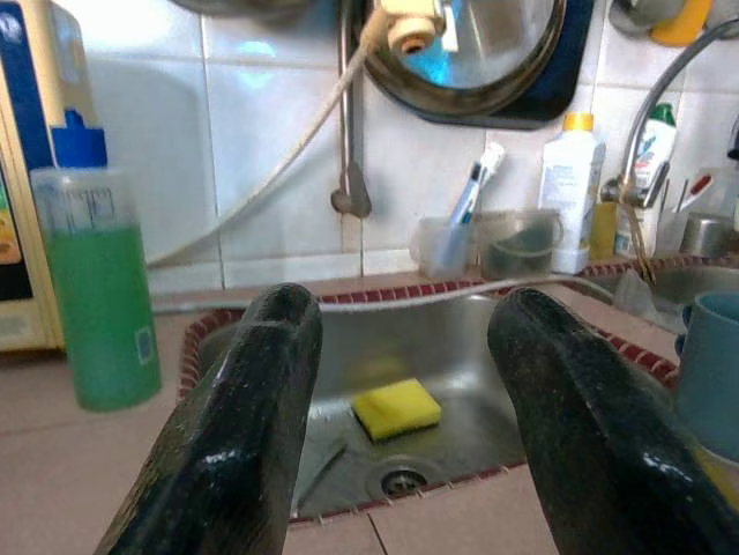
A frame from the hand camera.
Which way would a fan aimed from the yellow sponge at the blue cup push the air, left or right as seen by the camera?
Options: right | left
right

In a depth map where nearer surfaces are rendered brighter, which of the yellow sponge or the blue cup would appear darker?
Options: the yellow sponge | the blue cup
the yellow sponge

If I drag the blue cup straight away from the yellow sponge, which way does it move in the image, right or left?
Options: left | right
right

